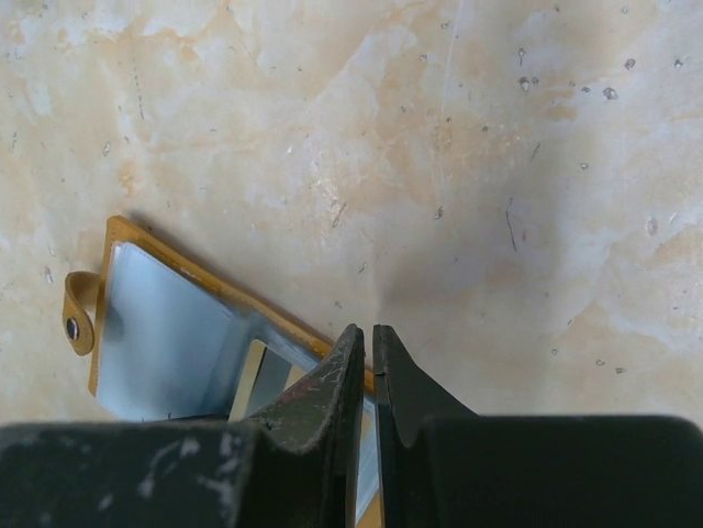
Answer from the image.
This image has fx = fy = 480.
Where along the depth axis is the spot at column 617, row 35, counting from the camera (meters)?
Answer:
The spot at column 617, row 35 has a depth from the camera of 0.110 m.
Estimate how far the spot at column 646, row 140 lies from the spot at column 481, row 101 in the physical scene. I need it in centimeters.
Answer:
As the crow flies, the spot at column 481, row 101 to the spot at column 646, row 140 is 4.3 cm.
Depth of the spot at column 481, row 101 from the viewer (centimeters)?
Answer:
Measured from the camera, the spot at column 481, row 101 is 12.9 cm away.
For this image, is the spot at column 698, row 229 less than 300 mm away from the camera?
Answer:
Yes.
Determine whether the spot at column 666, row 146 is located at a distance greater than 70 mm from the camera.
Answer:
Yes.
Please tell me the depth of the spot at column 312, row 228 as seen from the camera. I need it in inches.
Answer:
Looking through the camera, the spot at column 312, row 228 is about 6.5 in away.
